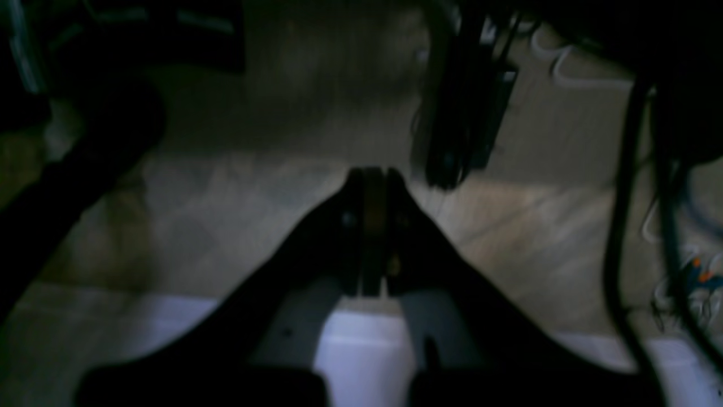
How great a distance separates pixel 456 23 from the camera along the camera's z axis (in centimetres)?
27.5

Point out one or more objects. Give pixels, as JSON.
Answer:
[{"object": "dim tan floor", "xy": [238, 226]}]

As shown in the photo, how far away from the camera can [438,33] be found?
0.919 feet

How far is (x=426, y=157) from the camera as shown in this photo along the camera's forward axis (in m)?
0.356
